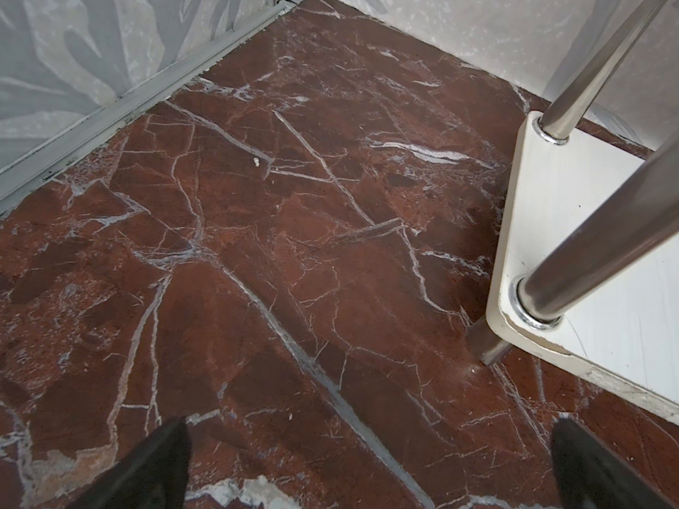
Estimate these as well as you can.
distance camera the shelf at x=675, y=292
21.2 cm from the camera.

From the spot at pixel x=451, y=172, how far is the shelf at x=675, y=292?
Best guess: 18.5 cm.

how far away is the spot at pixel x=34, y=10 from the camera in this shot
Its depth is about 28.7 cm.

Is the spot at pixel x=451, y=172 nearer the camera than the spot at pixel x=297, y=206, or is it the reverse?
the spot at pixel x=297, y=206

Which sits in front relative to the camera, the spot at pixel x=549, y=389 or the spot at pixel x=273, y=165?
That's the spot at pixel x=549, y=389.

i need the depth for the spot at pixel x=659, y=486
Maybe 21.7 cm.

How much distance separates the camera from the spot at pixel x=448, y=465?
I'd say 20.8 cm.

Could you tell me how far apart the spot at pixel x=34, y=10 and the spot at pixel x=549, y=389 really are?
The distance is about 44.8 cm.

